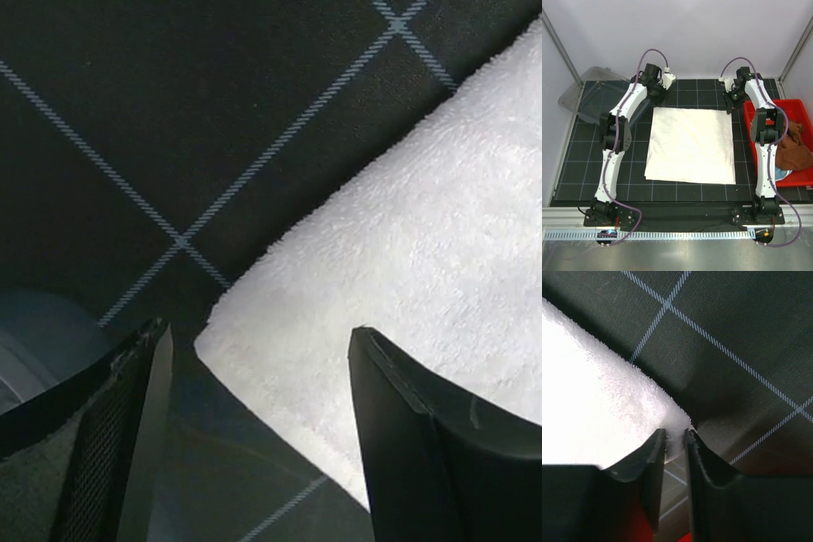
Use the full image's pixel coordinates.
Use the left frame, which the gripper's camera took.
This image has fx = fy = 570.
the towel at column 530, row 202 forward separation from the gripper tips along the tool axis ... 5.4 centimeters
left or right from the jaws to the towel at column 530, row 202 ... right
